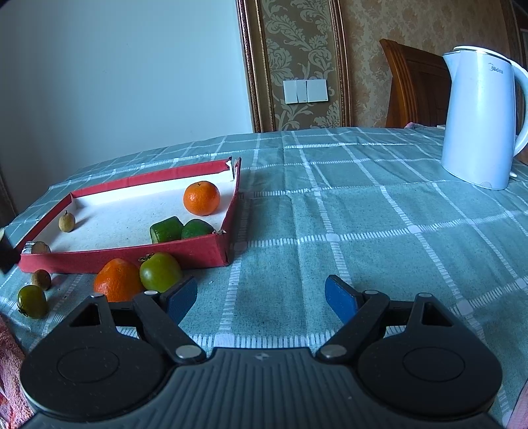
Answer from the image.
<question>Wider than 0.07 m? I mean the orange seen at x=200, y=195. Yes or no?</question>
<answer>no</answer>
<question>So how far is the light switch seen at x=316, y=87 from the green tomato seen at x=160, y=271?</question>
<answer>about 0.884 m</answer>
